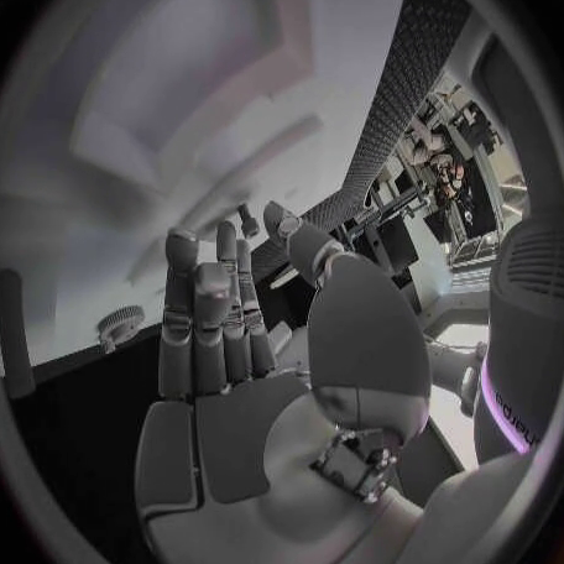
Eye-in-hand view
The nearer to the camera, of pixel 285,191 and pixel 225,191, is pixel 225,191.
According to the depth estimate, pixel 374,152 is 17.9 cm from the camera.
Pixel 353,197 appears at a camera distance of 33.5 cm.
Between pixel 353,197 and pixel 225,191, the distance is 32.8 cm.
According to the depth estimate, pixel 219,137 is 6.4 cm from the camera.
